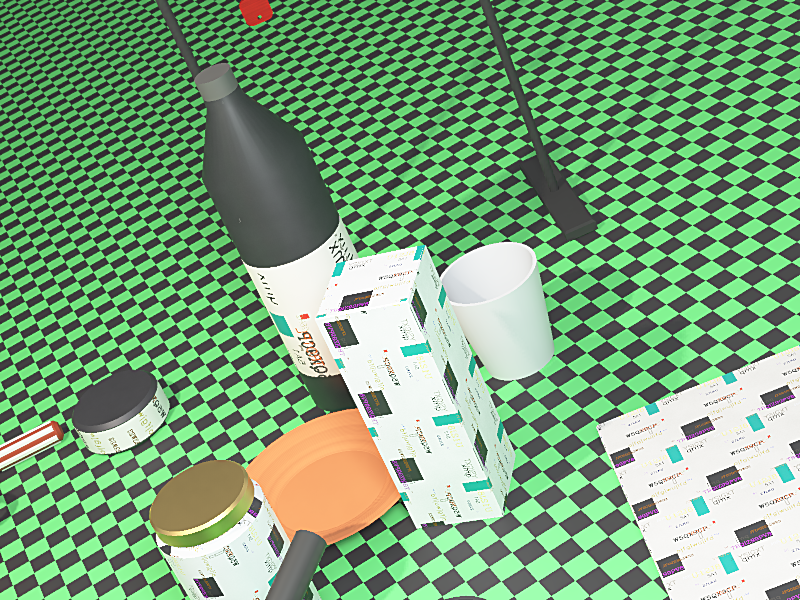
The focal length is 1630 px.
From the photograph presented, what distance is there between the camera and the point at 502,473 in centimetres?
121.5

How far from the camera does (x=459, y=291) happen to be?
1.34m

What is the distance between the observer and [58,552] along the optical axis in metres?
1.37

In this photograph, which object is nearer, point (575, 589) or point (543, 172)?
point (575, 589)

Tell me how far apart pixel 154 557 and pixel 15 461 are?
0.817ft

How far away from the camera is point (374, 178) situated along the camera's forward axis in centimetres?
171.1

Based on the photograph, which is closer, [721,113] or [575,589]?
[575,589]

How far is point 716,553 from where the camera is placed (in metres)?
1.07

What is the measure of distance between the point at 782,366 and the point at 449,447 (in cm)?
25.6

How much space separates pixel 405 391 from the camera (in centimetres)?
114.5

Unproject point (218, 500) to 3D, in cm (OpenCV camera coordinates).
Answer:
(-12.3, 13.5, 110.0)

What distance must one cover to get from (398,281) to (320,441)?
26.6 cm

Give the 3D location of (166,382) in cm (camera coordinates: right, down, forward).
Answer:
(-21.9, 7.7, 153.0)

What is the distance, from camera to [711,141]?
1524mm

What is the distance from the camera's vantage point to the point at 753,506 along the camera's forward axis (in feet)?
3.60

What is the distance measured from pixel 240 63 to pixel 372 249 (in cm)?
60.3

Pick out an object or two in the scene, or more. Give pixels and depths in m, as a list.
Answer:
- can (120, 412): 1.447 m
- box (418, 386): 1.140 m

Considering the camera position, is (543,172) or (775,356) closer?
(775,356)
